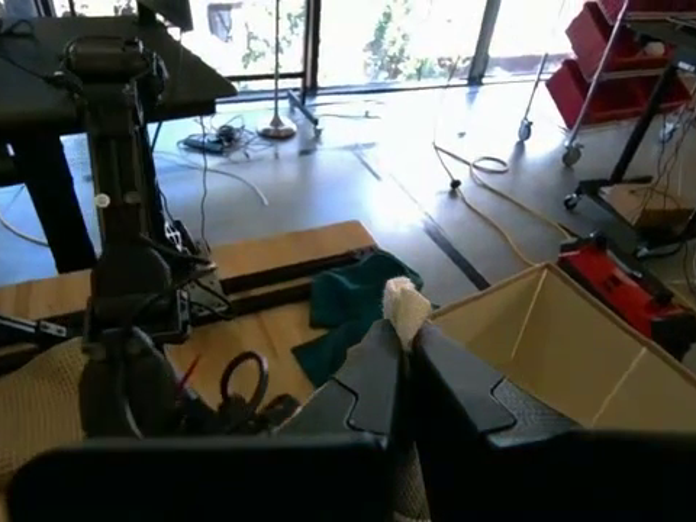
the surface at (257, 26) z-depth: 3.03 m.
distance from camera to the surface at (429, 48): 3.56 m.
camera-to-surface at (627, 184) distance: 2.58 m.
